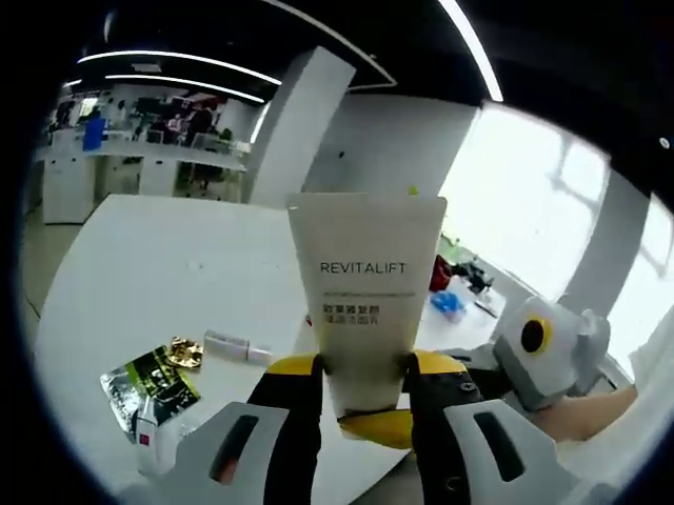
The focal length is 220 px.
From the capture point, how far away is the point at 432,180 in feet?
7.482

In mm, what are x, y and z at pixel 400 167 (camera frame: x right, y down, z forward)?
(504, -1106, 2507)

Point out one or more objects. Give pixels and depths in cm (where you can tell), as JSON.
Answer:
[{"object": "Revitalift tube", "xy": [365, 284], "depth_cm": 7.7}, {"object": "bench", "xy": [158, 262]}]

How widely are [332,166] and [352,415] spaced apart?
3451 mm

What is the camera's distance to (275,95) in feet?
7.242

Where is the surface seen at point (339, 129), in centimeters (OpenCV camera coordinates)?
(-31.0, -207.4, 313.8)

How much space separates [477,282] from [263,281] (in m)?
1.235

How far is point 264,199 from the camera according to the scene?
261.2 centimetres

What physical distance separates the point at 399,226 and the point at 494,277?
2287 millimetres

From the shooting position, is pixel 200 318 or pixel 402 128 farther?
pixel 402 128

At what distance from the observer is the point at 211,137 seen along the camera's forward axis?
255.2 cm

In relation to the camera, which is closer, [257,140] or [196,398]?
[196,398]

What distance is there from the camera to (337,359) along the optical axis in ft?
0.314

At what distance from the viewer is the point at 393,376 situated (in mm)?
102

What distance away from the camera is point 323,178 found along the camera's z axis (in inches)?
129.86

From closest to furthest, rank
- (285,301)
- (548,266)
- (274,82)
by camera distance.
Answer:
(285,301)
(548,266)
(274,82)

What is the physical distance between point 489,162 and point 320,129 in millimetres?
2073

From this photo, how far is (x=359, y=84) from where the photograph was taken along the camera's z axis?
9.280 feet
